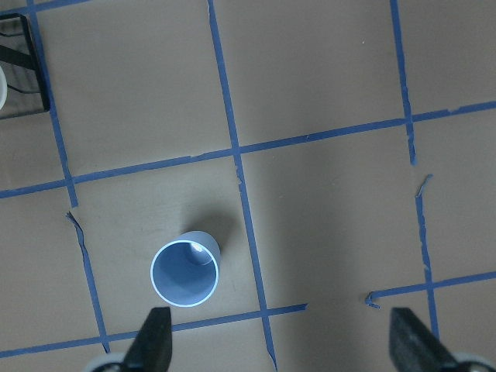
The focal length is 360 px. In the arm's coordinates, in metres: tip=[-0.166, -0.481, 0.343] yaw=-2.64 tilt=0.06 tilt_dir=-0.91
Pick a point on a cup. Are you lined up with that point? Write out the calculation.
Cup: at (184, 265)
Going straight down, the gripper lands at: (263, 214)
Gap right in the picture ≈ -0.112 m
Gap up in the picture ≈ -0.067 m
Picture right, in the arm's axes = (cos(yaw), sin(yaw)) = (cos(-2.64), sin(-2.64)) = (-0.877, -0.481)
Picture up, in the arm's axes = (-sin(yaw), cos(yaw)) = (0.481, -0.877)
Move = gap right × picture right + gap up × picture up = -0.112 × (-0.877, -0.481) + (-0.067) × (0.481, -0.877) = (0.066, 0.113) m
Target = tip + move = (-0.166, -0.481) + (0.066, 0.113) = (-0.100, -0.368) m
Length of the move = √(0.066² + 0.113²) = 0.131 m
Lined up (within 0.02 m)? 0.131 ≥ 0.02, so no
